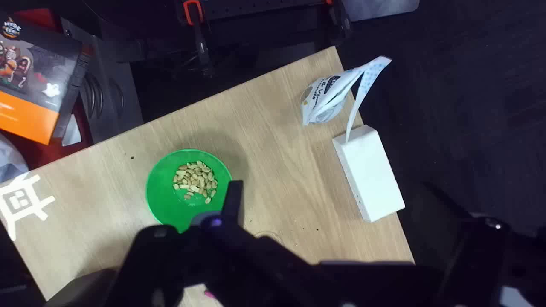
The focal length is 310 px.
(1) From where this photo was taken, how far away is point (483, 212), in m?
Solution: Around 1.520 m.
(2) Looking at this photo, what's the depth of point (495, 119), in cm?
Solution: Around 149.1 cm.
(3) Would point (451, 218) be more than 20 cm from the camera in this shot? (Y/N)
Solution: N.
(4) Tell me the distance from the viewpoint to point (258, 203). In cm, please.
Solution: Around 65.1 cm.
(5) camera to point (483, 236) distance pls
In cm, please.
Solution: Around 10.3 cm.
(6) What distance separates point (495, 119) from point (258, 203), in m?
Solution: Around 1.402 m.
